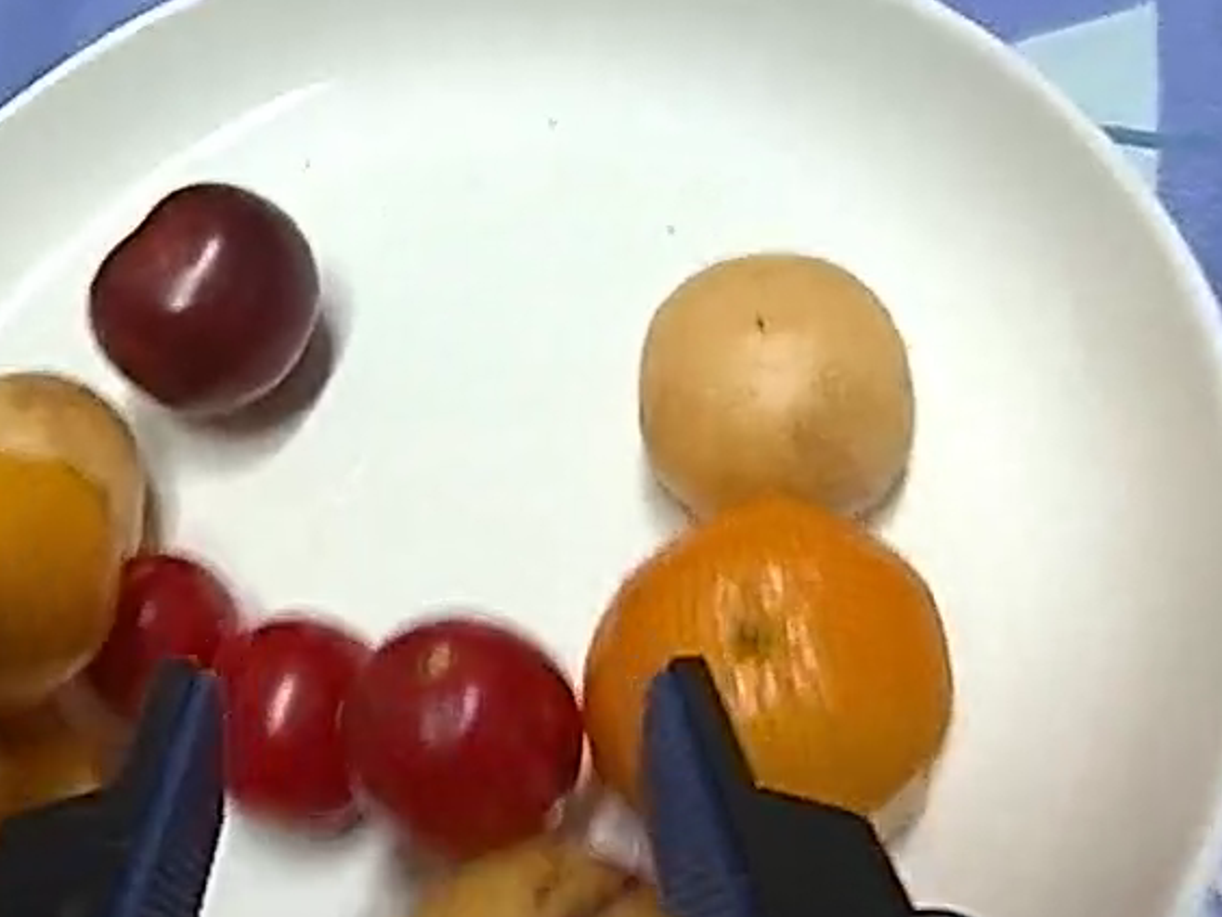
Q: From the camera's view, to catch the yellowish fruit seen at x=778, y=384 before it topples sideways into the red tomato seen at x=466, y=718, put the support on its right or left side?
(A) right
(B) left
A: B
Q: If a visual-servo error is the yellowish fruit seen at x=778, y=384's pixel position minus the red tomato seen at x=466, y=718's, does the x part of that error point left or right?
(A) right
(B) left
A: A
